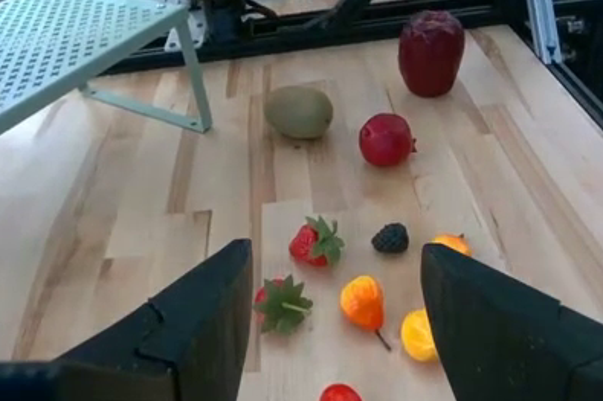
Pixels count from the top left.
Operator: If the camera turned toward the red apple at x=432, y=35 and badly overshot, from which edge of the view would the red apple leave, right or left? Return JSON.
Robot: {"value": "left"}
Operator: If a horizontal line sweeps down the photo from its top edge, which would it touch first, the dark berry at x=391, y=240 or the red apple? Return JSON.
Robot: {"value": "the red apple"}
